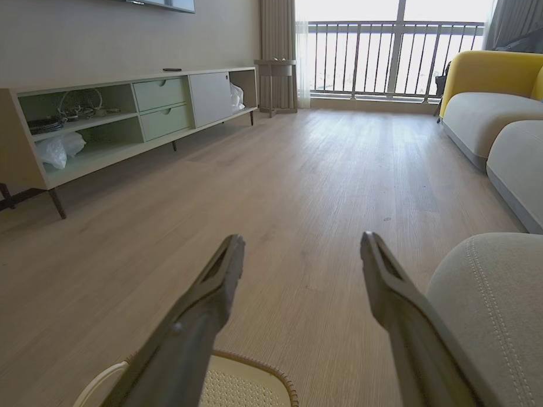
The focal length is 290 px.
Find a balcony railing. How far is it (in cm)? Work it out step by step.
Position in the image: (379, 59)
Endpoints: (394, 96), (396, 22)
Size in pixels = √((396 - 394)² + (96 - 22)²) = 74 px
Physical size ≈ 76.4 cm
Distance = focal length × physical size / size in pixels = 290 × 76.4 / 74 = 299.4 cm
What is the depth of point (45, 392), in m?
0.544
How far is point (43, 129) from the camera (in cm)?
108.9
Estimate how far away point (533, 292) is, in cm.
33.1
